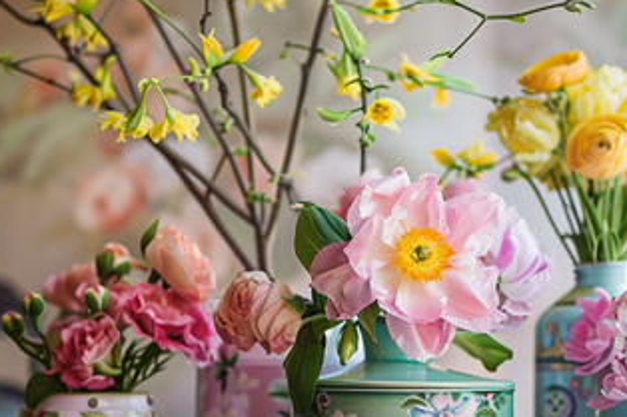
Q1. Under 300 cm from the camera, the spot at [88, 416]? Answer yes or no.
A1. yes

Q2. please estimate depth for the pastel flower arrangement at [396, 280]
(in cm) Roughly is fine.
A2. about 104 cm

Q3. From where the camera sits, does the spot at [600, 278] lie nearer than the spot at [398, 396]? Answer yes or no.
A3. no

Q4. the depth at the spot at [190, 310] (cm)? Roughly is fine.
A4. about 118 cm

Q5. Taking depth into account, what's the distance between the pastel flower arrangement at [396, 280] and the spot at [190, 310] (cm)? Roughly is fine.
A5. about 21 cm

Q6. What's the distance between the spot at [398, 396] and the spot at [88, 416] (cm)? Roughly is fine.
A6. about 25 cm

